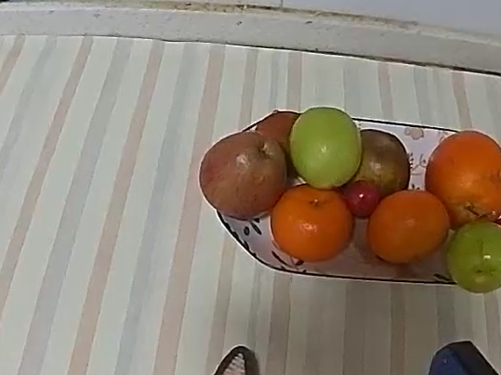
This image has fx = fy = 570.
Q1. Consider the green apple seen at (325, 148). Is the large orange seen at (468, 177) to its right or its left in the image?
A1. right

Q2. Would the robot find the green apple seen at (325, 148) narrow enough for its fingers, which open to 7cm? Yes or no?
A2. Yes.

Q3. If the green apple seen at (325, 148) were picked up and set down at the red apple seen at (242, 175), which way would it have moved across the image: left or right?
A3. left

